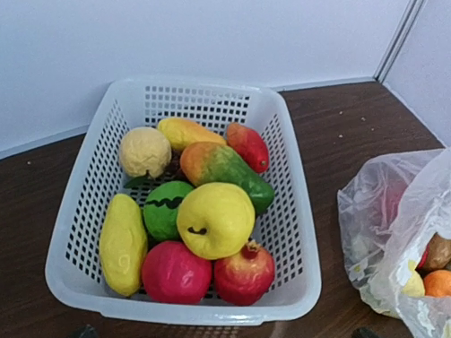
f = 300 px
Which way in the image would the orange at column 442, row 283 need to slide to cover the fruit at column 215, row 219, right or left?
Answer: Left
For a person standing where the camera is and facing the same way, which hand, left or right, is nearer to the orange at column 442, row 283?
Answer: Right
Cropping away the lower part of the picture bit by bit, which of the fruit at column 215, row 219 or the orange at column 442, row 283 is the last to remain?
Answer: The fruit
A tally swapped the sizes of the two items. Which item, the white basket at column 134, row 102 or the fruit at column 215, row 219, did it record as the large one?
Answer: The fruit
